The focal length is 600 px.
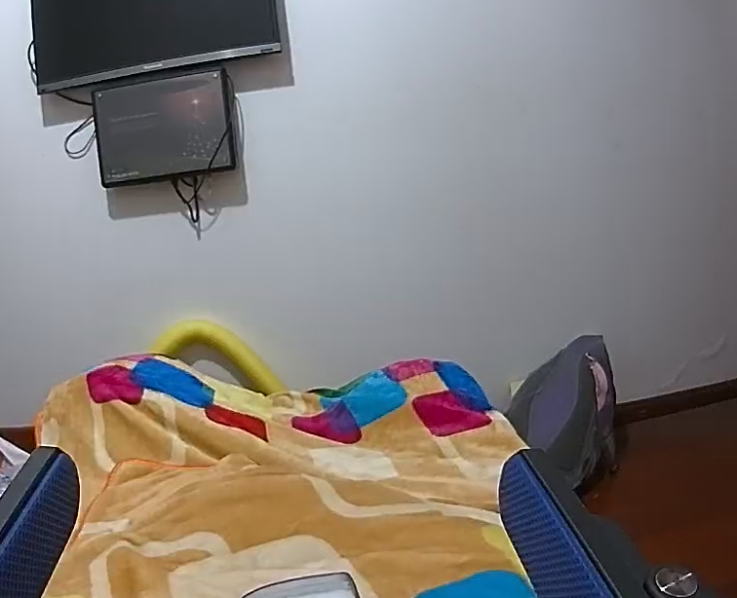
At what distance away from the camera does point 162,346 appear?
1.725 m

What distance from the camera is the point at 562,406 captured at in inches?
64.26

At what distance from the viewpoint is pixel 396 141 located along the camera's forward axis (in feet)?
5.641

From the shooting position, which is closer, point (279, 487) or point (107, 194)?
point (279, 487)

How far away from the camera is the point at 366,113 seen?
66.71 inches

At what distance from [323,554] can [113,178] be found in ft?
4.484

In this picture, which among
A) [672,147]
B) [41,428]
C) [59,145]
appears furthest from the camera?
[672,147]

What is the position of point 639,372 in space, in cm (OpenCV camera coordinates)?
(96.5, 25.5, 197.5)

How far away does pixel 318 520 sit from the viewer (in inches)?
23.32

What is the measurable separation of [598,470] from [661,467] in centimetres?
26.2

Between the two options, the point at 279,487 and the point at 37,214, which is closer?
the point at 279,487

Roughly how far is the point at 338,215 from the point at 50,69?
3.170 feet

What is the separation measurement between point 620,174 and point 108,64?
1.604 meters

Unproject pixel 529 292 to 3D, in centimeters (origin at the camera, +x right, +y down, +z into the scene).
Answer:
(51.1, -2.0, 186.0)

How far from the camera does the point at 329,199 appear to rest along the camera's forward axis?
5.692 feet

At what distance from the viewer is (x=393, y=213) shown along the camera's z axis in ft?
5.783

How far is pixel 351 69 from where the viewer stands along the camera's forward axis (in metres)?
1.662

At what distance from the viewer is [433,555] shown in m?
0.525

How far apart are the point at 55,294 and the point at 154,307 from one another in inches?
13.08

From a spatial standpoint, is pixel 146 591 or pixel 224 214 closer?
pixel 146 591

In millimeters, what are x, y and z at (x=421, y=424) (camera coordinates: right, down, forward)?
(91, 207, 988)

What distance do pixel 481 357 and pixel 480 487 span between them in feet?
3.632

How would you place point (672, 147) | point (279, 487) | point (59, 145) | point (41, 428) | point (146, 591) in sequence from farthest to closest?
1. point (672, 147)
2. point (59, 145)
3. point (41, 428)
4. point (279, 487)
5. point (146, 591)
